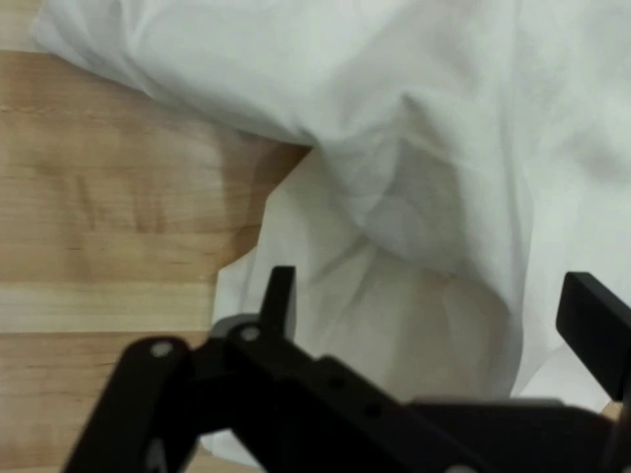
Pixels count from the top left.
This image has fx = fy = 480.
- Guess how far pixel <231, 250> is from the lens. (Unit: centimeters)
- 24.7 centimeters
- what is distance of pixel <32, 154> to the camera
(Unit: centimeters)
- 23.1 centimeters
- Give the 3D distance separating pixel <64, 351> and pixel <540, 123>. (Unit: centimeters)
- 25.5 centimeters
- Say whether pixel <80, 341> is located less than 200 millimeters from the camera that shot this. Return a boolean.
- false
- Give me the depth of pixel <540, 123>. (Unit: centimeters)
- 20.4 centimeters
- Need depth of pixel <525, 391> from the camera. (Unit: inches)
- 11.3 inches
